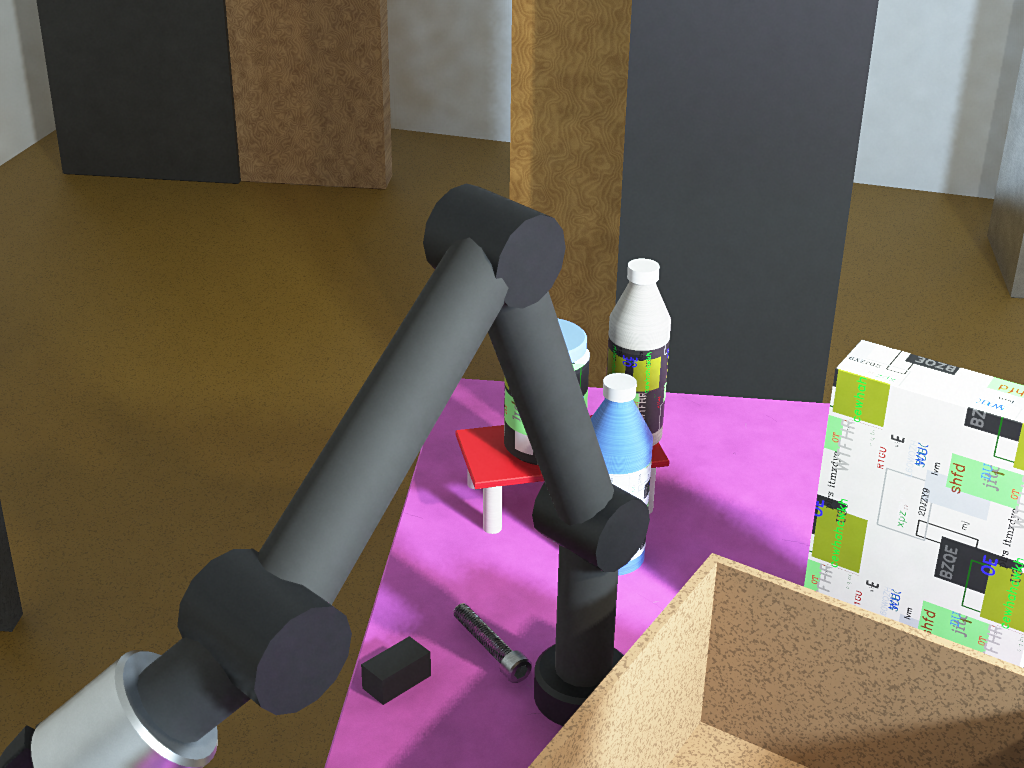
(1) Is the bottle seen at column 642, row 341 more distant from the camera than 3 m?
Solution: no
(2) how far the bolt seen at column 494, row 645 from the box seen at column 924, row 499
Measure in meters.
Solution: 0.39
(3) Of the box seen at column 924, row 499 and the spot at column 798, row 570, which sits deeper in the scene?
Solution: spot at column 798, row 570
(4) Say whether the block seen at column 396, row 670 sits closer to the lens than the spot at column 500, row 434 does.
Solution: yes
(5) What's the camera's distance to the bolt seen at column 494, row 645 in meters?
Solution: 1.29
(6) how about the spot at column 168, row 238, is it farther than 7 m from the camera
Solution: no
